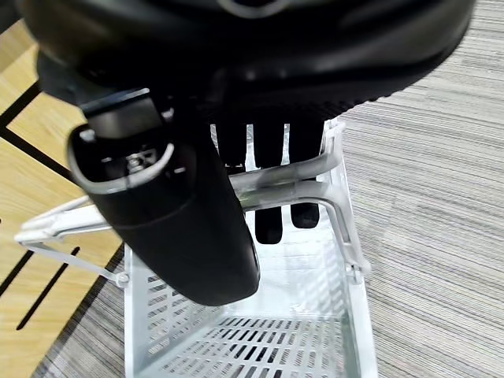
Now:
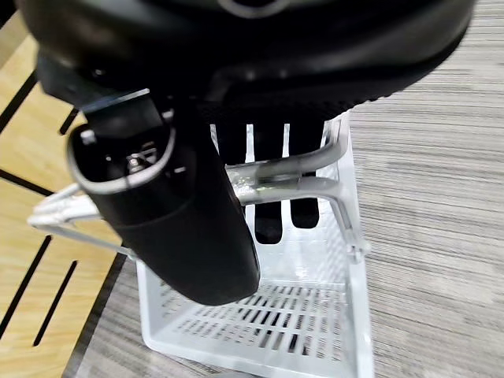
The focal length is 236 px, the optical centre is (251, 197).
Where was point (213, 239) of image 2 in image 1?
on the gripper
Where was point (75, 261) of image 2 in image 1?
[78, 247]
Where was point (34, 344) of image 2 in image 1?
[17, 328]
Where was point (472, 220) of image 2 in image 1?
[500, 283]
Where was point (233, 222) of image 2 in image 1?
on the gripper
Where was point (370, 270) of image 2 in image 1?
[386, 315]
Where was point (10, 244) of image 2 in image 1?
[15, 219]
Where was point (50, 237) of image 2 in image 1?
hidden
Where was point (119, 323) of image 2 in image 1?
[107, 317]
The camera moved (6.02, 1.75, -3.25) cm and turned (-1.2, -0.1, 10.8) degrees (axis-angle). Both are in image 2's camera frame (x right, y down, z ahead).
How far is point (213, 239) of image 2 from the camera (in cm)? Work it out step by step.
Match in image 1: it moves with the camera, so can't triangulate
Estimated depth ≈ 7.0 cm
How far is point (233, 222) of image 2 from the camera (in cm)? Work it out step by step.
Match in image 1: it moves with the camera, so can't triangulate
Estimated depth ≈ 7.4 cm
